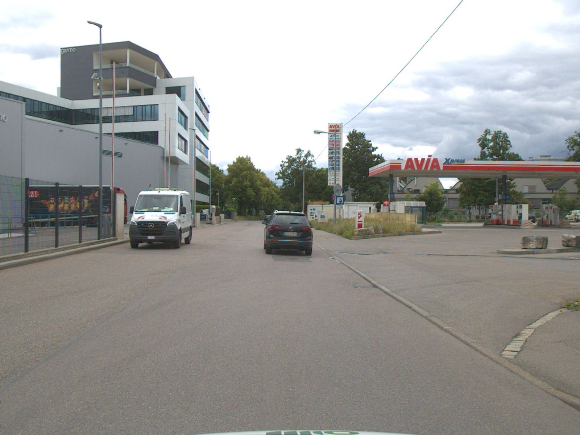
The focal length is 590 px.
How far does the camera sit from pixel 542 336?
304 inches

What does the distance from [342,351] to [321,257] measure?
14213 mm

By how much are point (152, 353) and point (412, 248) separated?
20835 millimetres

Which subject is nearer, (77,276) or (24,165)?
(77,276)

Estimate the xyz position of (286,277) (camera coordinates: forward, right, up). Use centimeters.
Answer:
(1449, -9, -141)

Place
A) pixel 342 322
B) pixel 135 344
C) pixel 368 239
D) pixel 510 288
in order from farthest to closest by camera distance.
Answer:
1. pixel 368 239
2. pixel 510 288
3. pixel 342 322
4. pixel 135 344

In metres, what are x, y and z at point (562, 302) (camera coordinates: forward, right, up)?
(10.40, 4.80, -1.44)

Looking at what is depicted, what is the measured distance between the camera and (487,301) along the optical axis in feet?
35.1

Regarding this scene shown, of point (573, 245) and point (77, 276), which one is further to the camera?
point (573, 245)

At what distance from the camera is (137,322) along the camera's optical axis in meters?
8.13

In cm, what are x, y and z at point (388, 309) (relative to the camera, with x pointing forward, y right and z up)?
(1005, 169, -151)

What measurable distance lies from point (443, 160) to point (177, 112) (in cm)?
4006

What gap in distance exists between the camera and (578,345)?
7148mm

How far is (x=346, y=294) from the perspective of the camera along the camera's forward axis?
11.9 metres

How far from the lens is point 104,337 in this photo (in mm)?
7074

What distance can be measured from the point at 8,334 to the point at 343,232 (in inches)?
1218

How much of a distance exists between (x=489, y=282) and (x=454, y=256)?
7.57m

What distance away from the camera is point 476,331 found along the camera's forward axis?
8221 millimetres

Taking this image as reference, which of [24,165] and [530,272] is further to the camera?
[24,165]

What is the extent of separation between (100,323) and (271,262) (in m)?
10.5

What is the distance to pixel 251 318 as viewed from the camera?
8.63m

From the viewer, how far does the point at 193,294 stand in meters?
11.0

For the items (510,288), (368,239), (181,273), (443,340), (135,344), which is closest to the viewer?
(135,344)
